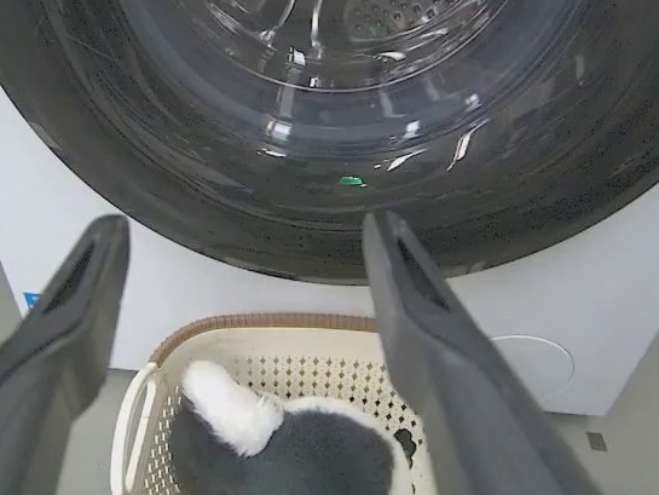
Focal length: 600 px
The washing machine door at (x=387, y=18) lies at roughly 0.412 m from the camera.
Straight-line distance, the point at (x=287, y=65) to the washing machine door at (x=387, y=18): 0.079 m.
Weighing the point at (x=174, y=390) against the point at (x=339, y=119) for camera distance, the nearer is the point at (x=339, y=119).
In camera coordinates, the point at (x=543, y=13) has a depth of 0.387 m.
Along the camera's viewing axis, the point at (x=287, y=65) is 0.429 m out.
From the lens, the point at (x=270, y=151) is about 0.433 m away.
From the point at (x=174, y=390) to the point at (x=543, y=13) it is 0.413 m.
The z-distance from the camera to the point at (x=583, y=338) is 0.560 m.
